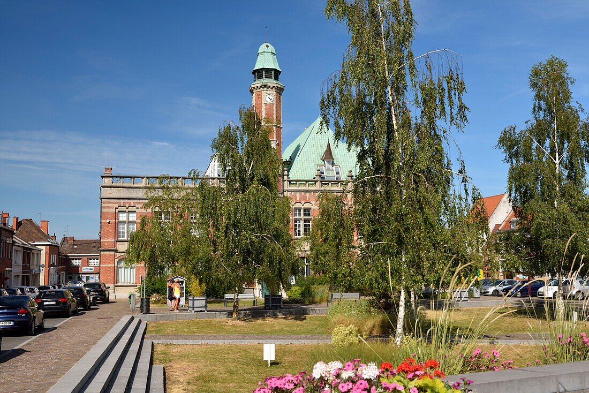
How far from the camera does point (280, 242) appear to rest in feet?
82.0

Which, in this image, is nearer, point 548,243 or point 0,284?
point 548,243

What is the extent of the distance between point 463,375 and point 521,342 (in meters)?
12.6

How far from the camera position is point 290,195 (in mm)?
50156

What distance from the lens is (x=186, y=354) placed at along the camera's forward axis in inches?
597

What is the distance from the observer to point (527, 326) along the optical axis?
22.3 m

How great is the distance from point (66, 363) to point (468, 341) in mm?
9291

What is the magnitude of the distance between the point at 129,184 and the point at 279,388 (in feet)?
141

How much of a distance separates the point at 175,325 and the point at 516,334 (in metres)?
13.1

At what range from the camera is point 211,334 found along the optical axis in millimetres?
19703

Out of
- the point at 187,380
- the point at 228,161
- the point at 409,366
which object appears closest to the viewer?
the point at 409,366

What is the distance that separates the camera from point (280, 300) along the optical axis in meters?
29.1

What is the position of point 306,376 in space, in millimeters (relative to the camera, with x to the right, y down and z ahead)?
(136, 2033, 6148)

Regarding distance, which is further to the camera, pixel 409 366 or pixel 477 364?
pixel 477 364

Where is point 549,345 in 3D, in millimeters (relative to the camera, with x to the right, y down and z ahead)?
(4142, 2426, 8867)

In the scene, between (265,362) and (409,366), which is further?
(265,362)

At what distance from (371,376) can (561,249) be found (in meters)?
19.7

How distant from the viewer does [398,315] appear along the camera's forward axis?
1667 centimetres

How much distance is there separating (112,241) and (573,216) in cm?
3553

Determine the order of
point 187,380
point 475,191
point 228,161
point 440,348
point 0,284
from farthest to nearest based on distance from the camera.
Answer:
point 0,284 → point 228,161 → point 475,191 → point 187,380 → point 440,348

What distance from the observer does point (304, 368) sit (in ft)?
42.1

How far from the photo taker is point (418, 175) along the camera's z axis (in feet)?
53.9

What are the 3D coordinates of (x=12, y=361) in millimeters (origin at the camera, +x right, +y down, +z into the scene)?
(-6805, 3974, 13156)
